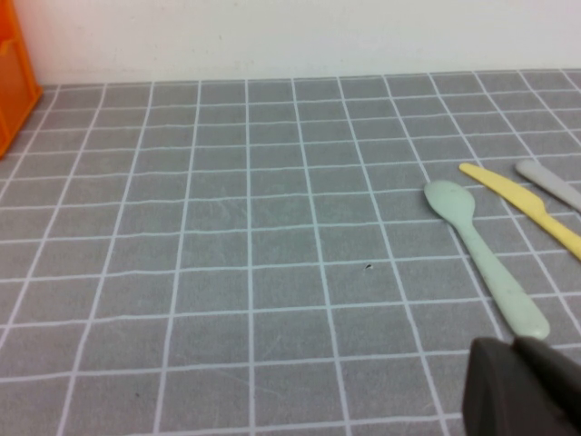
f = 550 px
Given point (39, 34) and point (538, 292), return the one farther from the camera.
point (39, 34)
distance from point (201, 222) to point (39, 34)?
approximately 28.0 centimeters
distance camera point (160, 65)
approximately 57.0 centimeters
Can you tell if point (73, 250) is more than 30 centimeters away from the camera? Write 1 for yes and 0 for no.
1
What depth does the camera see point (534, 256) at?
approximately 39.6 centimeters
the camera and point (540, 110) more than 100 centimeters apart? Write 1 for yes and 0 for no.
0
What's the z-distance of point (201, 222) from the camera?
approximately 41.5 centimeters
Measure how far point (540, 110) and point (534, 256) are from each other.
approximately 22.4 centimeters
